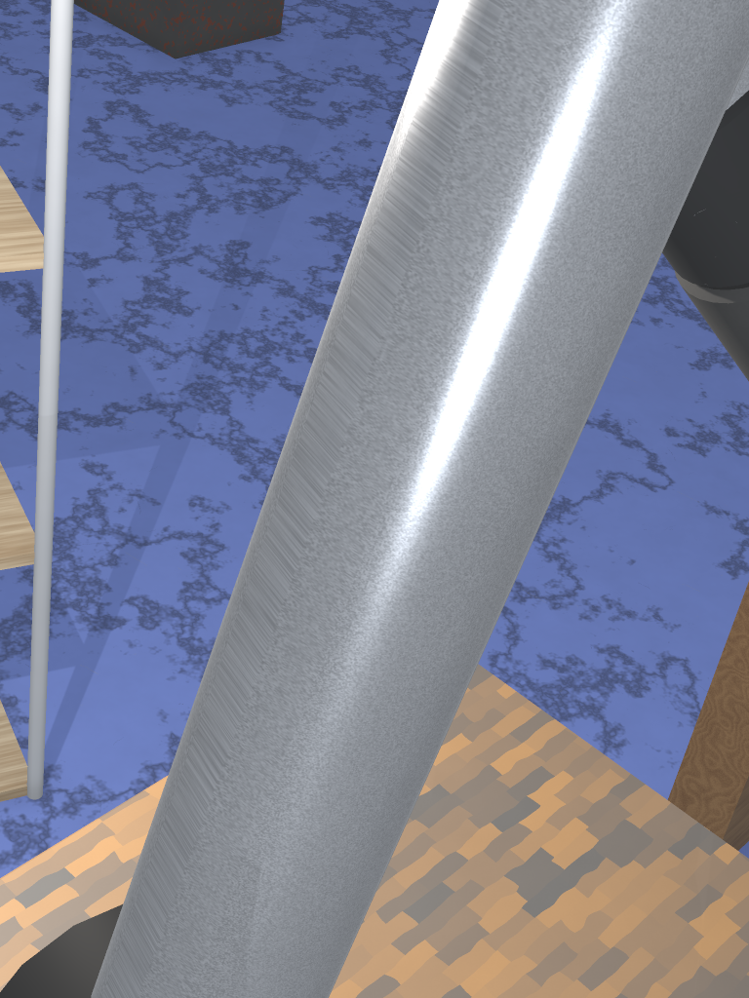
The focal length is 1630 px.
### I want to know how far pixel (488, 553) is from the camera. Use centimetres. Just the number.
34.9

### In this picture, how far from the camera is pixel (147, 497), in centimetres? Just the number.
212.9

### Please identify which of pixel (374, 634) and pixel (462, 12) is nearest the camera.
pixel (462, 12)

